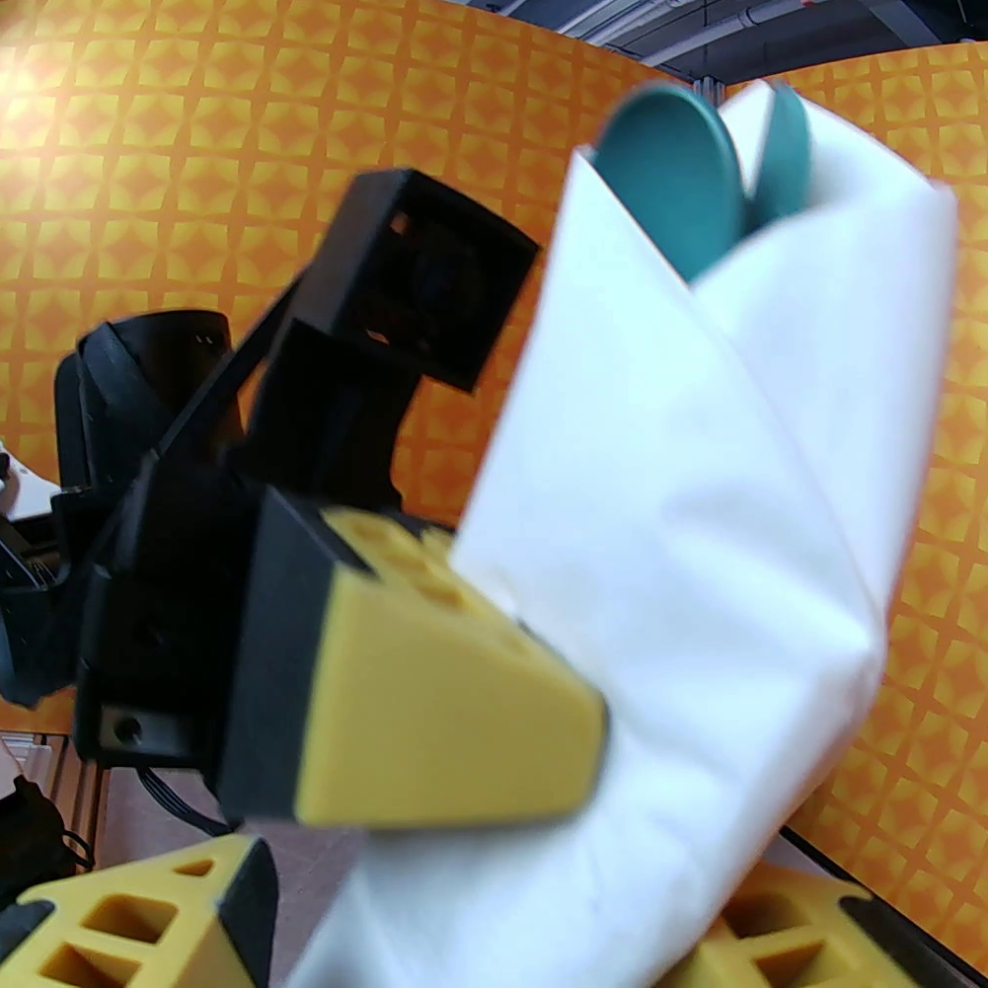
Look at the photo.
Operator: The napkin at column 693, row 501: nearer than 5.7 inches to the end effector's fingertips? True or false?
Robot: True
